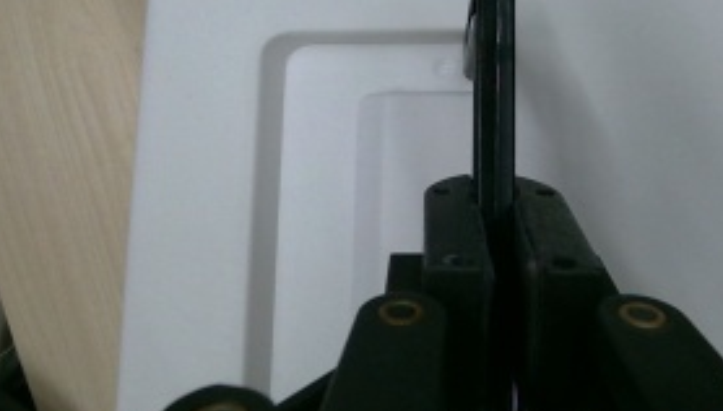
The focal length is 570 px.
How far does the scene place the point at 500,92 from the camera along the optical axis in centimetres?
9.0

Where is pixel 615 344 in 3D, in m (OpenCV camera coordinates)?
(0.029, 0.016, 0.062)

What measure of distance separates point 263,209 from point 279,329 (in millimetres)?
27

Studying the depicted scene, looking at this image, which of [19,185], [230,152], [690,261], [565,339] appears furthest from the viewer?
[19,185]

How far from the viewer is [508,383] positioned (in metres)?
0.08

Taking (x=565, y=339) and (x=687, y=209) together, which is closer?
(x=565, y=339)

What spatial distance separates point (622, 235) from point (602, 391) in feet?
0.20

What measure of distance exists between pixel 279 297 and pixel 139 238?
35 millimetres

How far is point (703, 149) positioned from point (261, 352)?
0.11 m

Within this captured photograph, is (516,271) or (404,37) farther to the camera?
(404,37)

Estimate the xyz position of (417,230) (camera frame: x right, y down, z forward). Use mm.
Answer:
(12, 5, 123)

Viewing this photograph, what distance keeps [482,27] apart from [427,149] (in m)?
0.04

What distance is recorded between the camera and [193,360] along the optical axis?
0.13 metres

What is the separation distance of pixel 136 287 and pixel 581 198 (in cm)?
10.1

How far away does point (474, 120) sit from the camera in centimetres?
9.2

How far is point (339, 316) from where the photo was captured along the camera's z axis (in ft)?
0.42

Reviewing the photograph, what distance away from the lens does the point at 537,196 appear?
9.3cm

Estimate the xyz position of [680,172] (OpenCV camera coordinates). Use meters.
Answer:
(0.069, -0.007, 0.114)

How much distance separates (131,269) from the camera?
0.445 ft

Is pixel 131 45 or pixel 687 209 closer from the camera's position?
pixel 687 209

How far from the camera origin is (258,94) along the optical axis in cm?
13.5

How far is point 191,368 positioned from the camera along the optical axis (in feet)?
0.42

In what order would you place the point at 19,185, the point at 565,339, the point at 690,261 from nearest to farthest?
1. the point at 565,339
2. the point at 690,261
3. the point at 19,185
